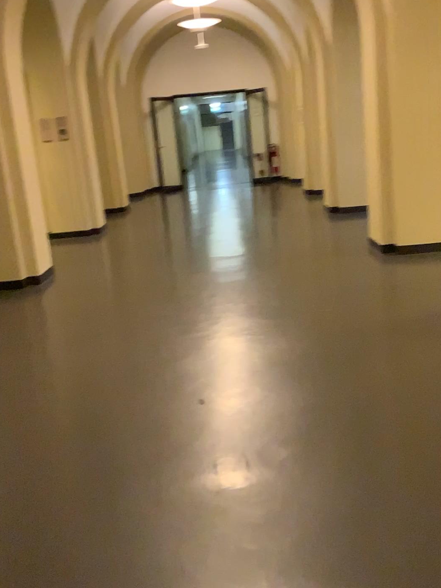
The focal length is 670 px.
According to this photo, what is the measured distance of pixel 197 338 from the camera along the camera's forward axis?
4.51 meters

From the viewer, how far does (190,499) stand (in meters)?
2.60

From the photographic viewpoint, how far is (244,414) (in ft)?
10.8

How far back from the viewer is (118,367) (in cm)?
414

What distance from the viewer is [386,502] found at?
8.03ft

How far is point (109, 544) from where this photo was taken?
2377 mm

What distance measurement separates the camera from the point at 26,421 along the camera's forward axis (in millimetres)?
3481

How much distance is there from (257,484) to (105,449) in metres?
0.78

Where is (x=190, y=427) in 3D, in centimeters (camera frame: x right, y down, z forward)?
(-14, 63, 322)

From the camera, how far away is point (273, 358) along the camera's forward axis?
403 cm

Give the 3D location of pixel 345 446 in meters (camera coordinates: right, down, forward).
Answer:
(0.54, 0.65, 2.89)

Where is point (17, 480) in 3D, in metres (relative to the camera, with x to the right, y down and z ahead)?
(-0.85, 0.78, 2.87)

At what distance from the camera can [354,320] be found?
178 inches
